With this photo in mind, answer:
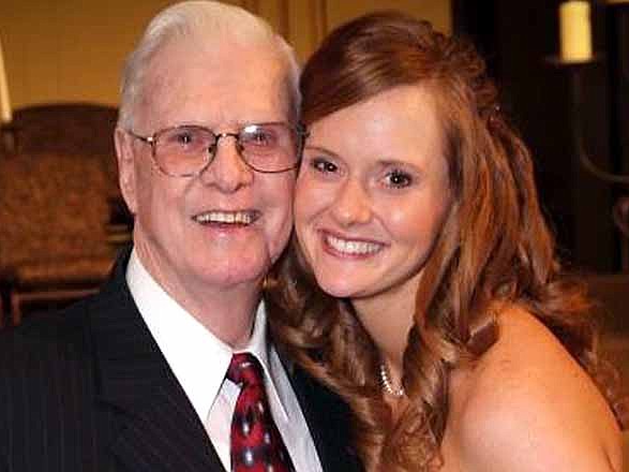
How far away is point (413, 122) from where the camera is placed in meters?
2.00

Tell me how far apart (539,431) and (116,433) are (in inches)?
21.8

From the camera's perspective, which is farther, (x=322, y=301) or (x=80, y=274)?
(x=80, y=274)

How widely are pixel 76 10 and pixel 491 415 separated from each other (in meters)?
8.33

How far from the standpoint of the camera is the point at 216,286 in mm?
1949

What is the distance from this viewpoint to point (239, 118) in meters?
1.92

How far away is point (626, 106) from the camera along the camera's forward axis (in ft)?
29.2

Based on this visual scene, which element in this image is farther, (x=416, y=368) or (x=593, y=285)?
(x=593, y=285)

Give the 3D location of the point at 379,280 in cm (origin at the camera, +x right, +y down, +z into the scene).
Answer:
(10, 7, 206)

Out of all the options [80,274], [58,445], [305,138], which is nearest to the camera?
[58,445]

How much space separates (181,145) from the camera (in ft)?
6.29

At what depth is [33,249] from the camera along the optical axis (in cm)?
657

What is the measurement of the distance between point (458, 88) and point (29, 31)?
8.02 m

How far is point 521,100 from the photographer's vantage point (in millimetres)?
9181

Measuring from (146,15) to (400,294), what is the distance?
7963 millimetres

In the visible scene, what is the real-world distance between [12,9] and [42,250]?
11.7 ft

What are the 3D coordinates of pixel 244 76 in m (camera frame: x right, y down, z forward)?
(-0.10, -0.22, 1.94)

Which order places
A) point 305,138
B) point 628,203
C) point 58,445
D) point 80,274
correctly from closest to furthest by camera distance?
point 58,445
point 305,138
point 80,274
point 628,203

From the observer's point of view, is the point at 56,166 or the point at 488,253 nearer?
the point at 488,253

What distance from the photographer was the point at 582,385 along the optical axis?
1928 millimetres

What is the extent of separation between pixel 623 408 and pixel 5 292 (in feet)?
14.9

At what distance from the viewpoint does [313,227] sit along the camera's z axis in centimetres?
207

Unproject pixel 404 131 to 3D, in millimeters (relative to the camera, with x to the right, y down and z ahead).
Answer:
(129, -149, 1995)
